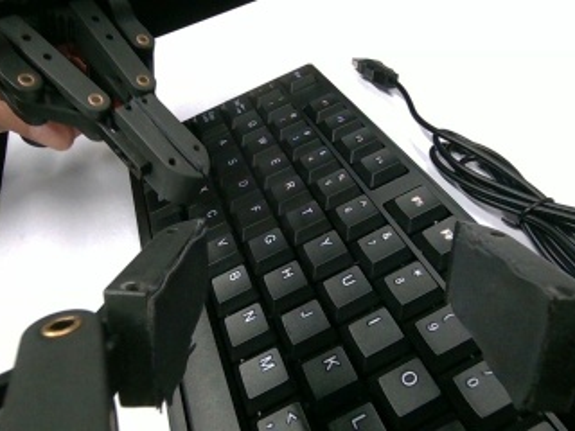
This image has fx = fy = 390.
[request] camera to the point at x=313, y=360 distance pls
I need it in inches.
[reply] 4.9 in
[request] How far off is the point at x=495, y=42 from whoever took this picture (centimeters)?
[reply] 25.1 cm
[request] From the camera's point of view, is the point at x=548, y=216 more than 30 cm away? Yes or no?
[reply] No
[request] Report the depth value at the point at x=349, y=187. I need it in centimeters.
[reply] 16.9 cm
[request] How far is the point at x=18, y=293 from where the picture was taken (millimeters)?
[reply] 200 mm
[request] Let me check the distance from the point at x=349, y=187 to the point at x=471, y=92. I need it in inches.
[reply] 4.5 in
